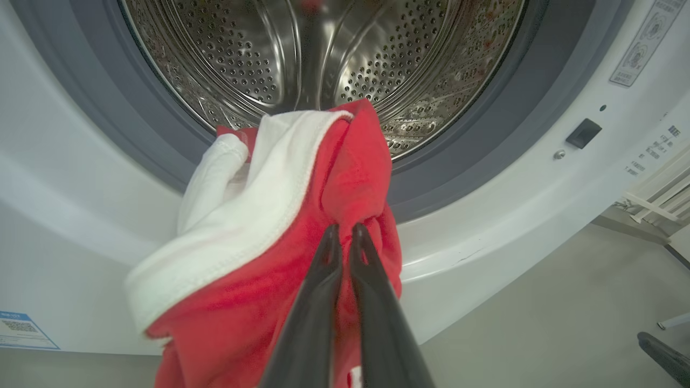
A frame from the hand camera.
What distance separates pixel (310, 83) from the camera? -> Pixel (310, 83) sits about 0.535 meters away.
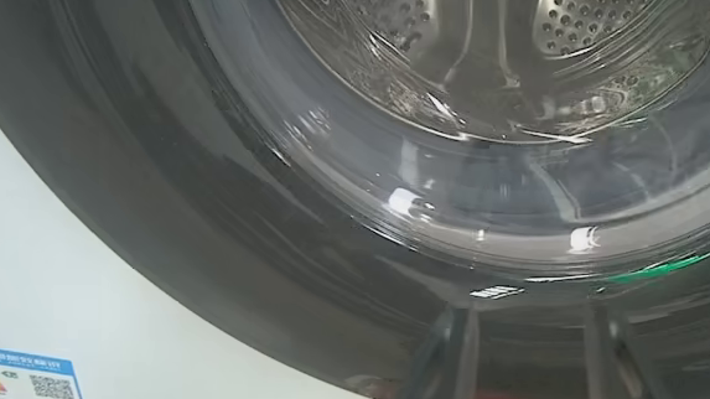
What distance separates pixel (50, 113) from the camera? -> Pixel (50, 113) sits about 0.325 meters away.
